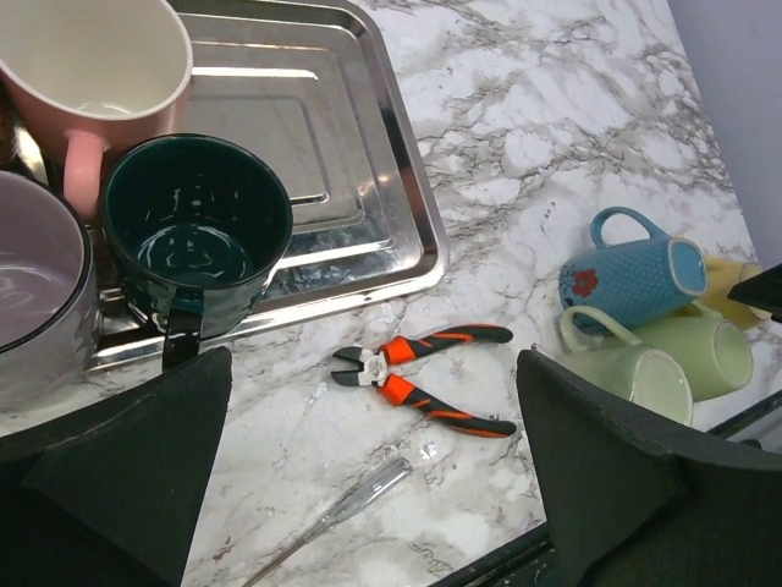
Operator: Starting a slow downward pan at the top of the picture, which would a viewer see before the other: the handle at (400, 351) or the pink mug at (95, 70)?
Robot: the pink mug
Operator: If the dark green mug at (197, 214) were pushed to the left in the image, would it end up nearer the photo's centre?
Robot: no
Operator: Between the dark green mug at (197, 214) and the image centre, which has the smaller pixel x-coordinate, the centre or the object?
Robot: the object
Operator: Scanning the photo from top to bottom, do you reach the handle after the pink mug at (95, 70)?
Robot: yes
Operator: Would pulling the pink mug at (95, 70) toward the handle mean dragging it to the right in the image?
Robot: yes
Operator: As seen from the camera, a string stretched from the pink mug at (95, 70) to the gripper would run in which direction, left or right?
Robot: right
